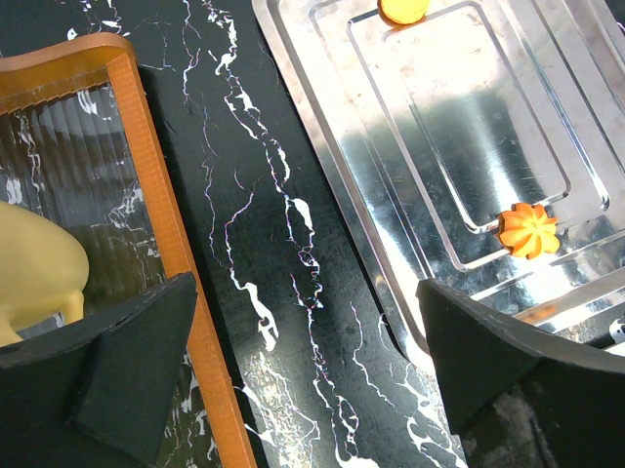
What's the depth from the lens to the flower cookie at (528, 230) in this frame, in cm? Roughly 27.5 centimeters.
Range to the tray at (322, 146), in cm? The tray at (322, 146) sits about 29.2 centimeters away.
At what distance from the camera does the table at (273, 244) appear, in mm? It's 289 millimeters away.
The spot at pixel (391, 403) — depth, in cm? 27.5 centimeters.
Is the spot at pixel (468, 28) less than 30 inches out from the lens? yep
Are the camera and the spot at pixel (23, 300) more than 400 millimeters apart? nope
